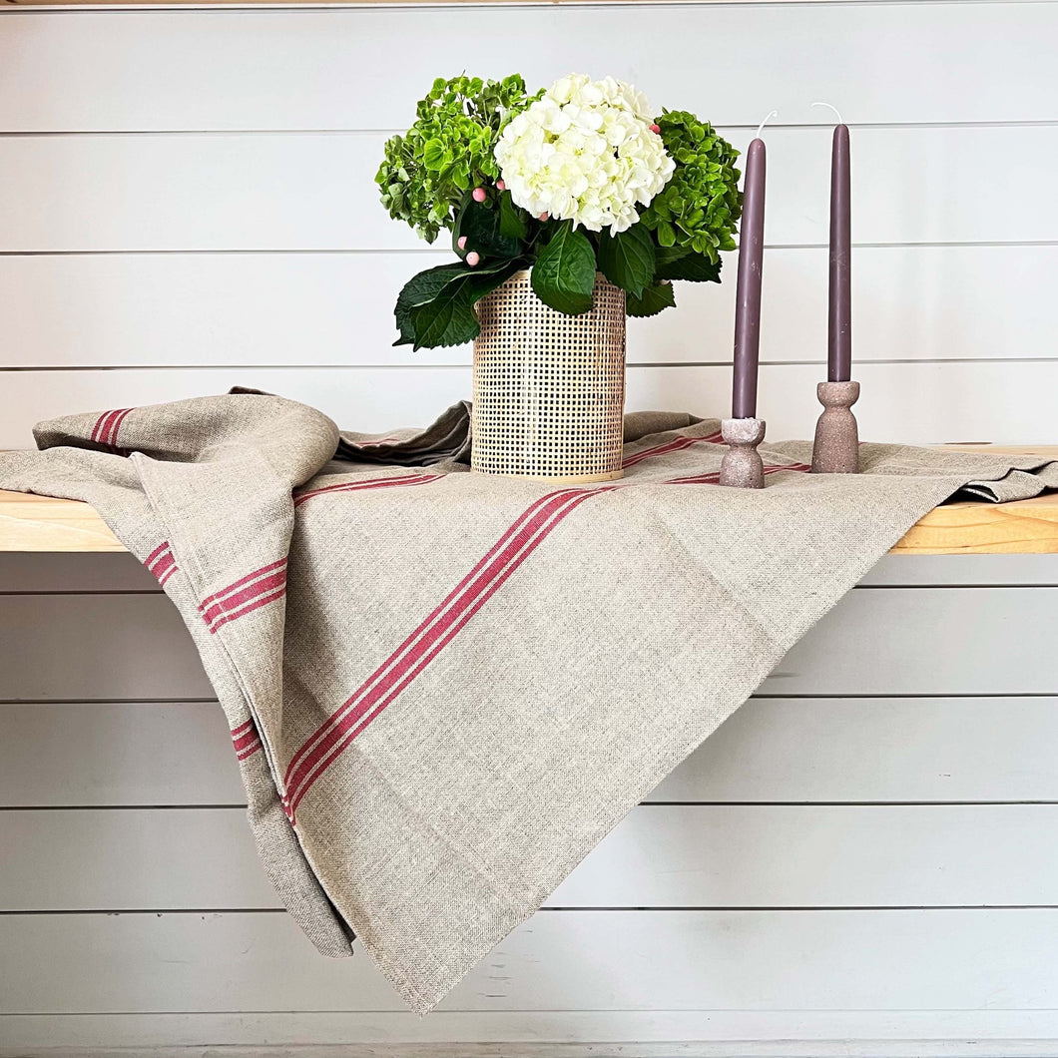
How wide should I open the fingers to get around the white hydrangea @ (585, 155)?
0.5 feet.
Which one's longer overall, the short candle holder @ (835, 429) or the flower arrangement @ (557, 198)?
The flower arrangement.
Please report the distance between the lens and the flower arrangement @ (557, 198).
4.4 feet.
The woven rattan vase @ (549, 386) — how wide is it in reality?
0.5 feet.
